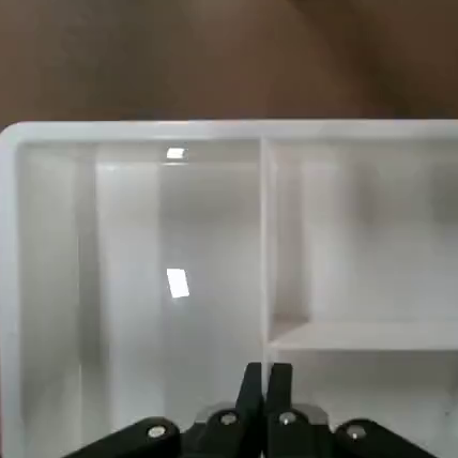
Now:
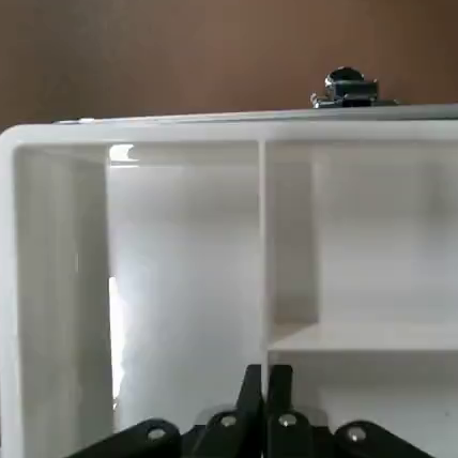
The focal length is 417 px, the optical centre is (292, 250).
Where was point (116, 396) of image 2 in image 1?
hidden
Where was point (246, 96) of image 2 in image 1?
hidden
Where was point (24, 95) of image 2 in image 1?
hidden
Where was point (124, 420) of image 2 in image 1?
hidden
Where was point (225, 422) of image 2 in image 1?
on the gripper
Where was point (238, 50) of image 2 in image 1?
hidden
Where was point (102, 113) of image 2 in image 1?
hidden
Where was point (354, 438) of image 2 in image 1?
on the gripper
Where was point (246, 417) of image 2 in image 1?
on the gripper
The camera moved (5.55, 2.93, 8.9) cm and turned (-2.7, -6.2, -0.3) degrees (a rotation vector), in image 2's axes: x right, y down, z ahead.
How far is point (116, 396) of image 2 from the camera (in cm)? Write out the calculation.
Match in image 1: hidden, so can't triangulate
Depth by eye ≈ 16.9 cm
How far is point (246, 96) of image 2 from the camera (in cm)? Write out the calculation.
Match in image 1: hidden, so can't triangulate
Depth by eye ≈ 27.6 cm
